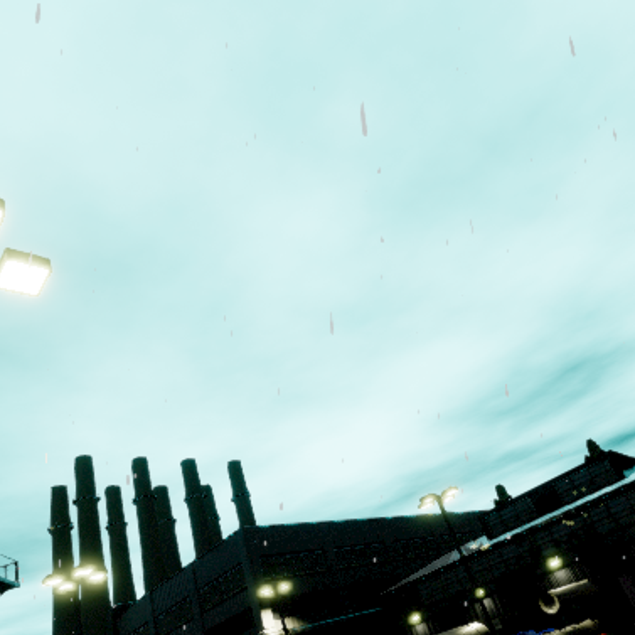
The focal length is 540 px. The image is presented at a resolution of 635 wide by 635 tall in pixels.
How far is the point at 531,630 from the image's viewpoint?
3025 cm

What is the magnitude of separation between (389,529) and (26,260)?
162 ft

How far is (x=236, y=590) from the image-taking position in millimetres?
39554

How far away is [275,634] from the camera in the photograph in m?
35.0

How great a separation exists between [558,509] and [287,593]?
817 inches

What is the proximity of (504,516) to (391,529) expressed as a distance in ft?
51.5

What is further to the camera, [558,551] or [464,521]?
[464,521]

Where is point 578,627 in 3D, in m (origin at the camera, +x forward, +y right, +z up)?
(28.00, 14.41, -17.26)

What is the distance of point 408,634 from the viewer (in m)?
38.3

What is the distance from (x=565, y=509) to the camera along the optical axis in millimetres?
33405

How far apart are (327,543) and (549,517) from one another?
761 inches

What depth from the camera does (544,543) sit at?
33.0 metres

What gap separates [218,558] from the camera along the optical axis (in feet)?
138

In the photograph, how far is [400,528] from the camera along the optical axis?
2053 inches

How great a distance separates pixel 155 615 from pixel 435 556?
27.8 meters

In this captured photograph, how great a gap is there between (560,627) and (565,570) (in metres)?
3.44

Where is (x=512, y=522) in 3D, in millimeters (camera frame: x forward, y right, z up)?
(37805, 14253, -15234)

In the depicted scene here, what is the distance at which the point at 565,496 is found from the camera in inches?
1405

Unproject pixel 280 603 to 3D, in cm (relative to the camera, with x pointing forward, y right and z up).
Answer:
(3600, -259, -2040)
